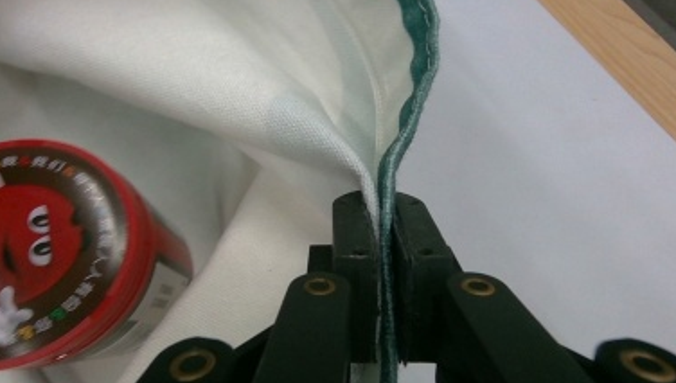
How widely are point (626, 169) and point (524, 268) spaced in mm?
96

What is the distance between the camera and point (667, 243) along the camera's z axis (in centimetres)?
21.7

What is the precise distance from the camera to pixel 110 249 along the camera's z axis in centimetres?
10.7

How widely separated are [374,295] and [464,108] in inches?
7.08

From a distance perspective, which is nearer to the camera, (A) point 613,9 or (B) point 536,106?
(B) point 536,106

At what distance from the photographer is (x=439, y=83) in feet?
0.765

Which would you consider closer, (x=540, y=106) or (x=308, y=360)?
(x=308, y=360)

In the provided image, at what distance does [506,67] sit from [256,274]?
19.5 centimetres

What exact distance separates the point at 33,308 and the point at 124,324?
2.6 cm

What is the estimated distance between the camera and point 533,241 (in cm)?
20.7

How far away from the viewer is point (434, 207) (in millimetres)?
206

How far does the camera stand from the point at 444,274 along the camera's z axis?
0.076m

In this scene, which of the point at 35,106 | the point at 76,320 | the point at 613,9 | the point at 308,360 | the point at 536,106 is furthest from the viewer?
the point at 613,9

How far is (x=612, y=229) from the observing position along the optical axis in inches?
8.47

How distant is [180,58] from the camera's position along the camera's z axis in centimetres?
14.3

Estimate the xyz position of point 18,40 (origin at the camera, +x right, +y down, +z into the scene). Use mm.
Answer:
(-138, -65, 170)

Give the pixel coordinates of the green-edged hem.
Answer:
(410, 101)

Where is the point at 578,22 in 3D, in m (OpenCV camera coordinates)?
(0.180, -0.127, 0.292)

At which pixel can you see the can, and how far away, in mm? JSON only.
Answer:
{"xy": [40, 245], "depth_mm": 104}
